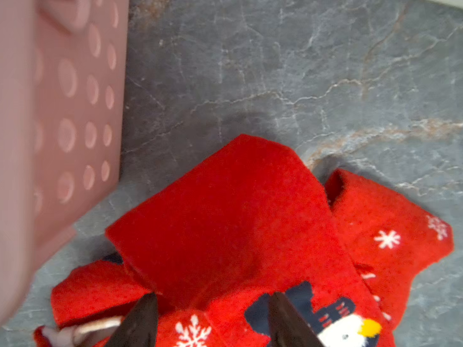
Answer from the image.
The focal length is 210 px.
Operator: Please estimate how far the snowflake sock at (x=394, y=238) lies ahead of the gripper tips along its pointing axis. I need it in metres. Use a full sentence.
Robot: The approach-axis offset between the TCP and the snowflake sock at (x=394, y=238) is 0.027 m.
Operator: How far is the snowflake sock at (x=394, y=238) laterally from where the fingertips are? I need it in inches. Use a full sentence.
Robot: Measured sideways from the fingers, the position of the snowflake sock at (x=394, y=238) is 3.9 in to the right.
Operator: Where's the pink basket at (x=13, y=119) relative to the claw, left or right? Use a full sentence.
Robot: Horizontally, the pink basket at (x=13, y=119) is offset from the gripper to the left.
